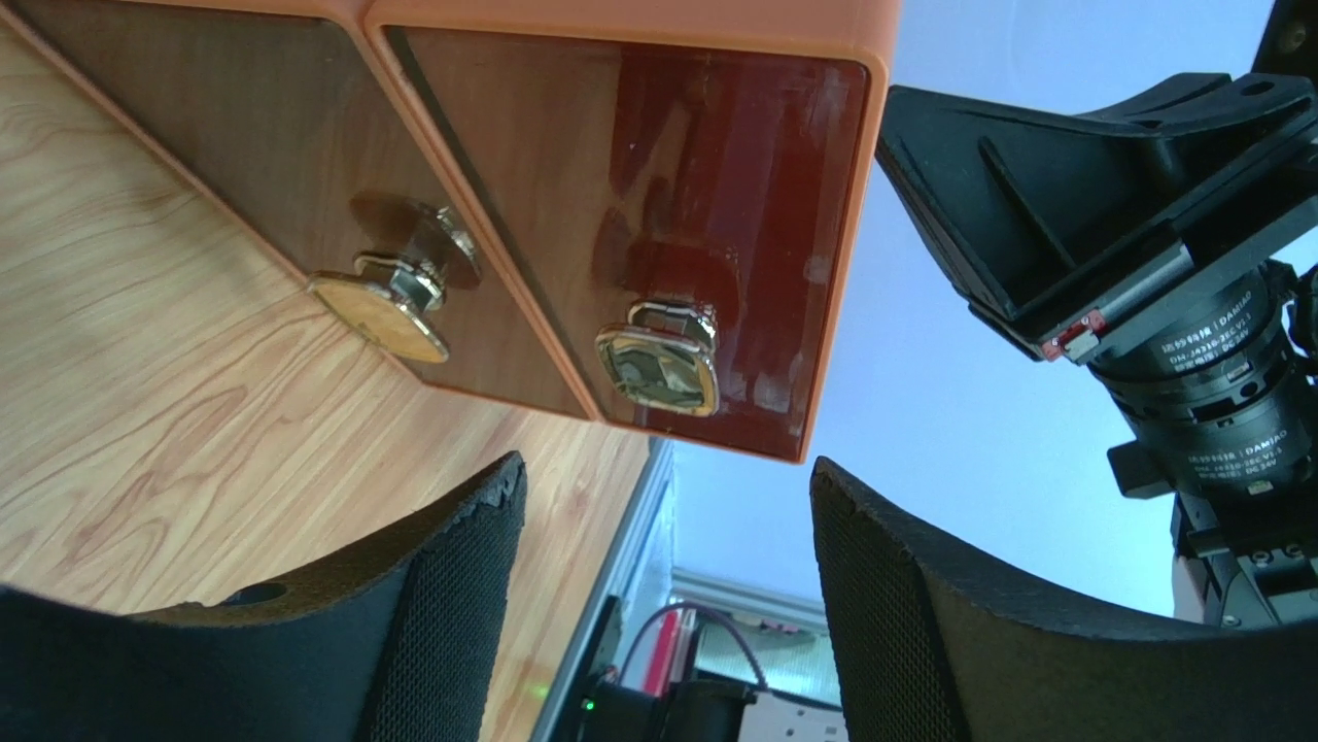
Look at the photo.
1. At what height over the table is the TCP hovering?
around 117 millimeters
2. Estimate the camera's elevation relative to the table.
around 146 millimeters
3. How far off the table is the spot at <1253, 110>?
around 250 millimeters
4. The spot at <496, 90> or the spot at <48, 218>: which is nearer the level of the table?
the spot at <48, 218>
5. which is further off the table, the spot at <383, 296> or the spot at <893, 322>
the spot at <893, 322>
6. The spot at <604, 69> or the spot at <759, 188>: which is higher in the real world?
the spot at <759, 188>
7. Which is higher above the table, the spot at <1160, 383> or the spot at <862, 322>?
the spot at <1160, 383>
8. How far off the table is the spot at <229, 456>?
around 0 millimeters
